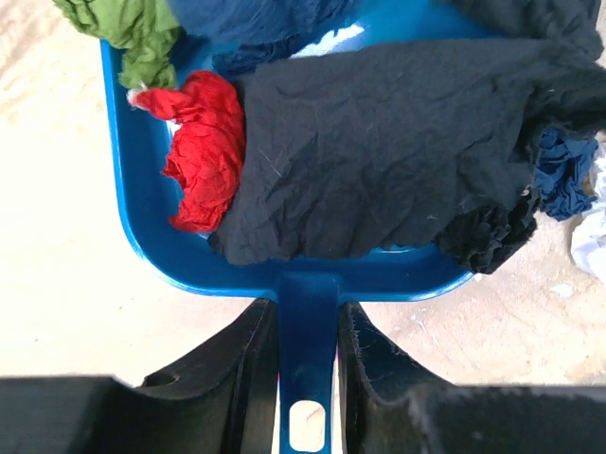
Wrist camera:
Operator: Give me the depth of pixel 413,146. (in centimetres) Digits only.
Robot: 10
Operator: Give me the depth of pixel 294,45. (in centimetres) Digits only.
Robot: 13
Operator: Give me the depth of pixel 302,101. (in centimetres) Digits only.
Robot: 10
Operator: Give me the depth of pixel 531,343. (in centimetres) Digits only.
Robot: 19
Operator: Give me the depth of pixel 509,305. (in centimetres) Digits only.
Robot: 19
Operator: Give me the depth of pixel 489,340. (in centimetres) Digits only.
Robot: 20
